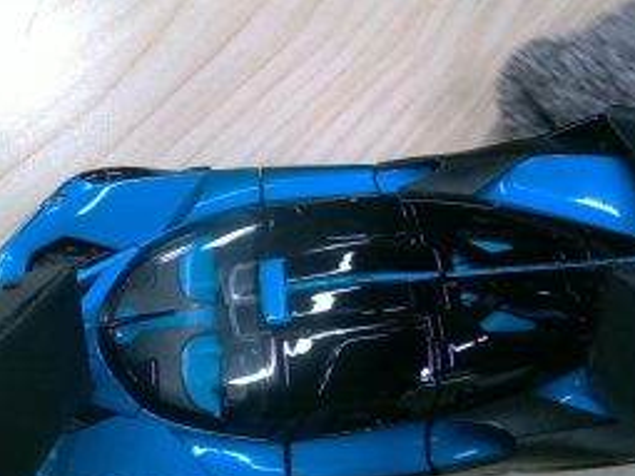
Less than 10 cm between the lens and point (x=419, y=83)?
no
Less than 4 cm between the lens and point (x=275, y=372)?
no
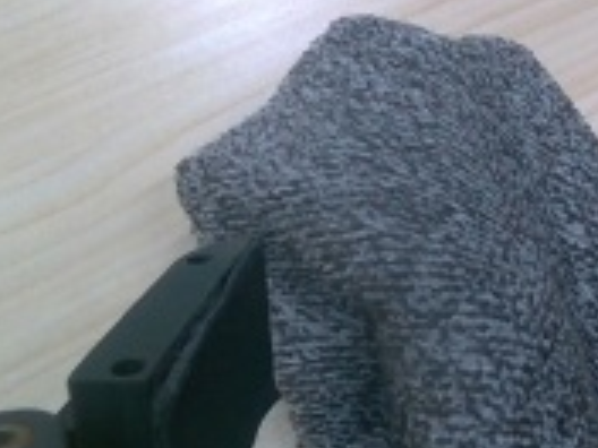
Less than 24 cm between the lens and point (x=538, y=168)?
yes
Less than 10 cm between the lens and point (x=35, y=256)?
no
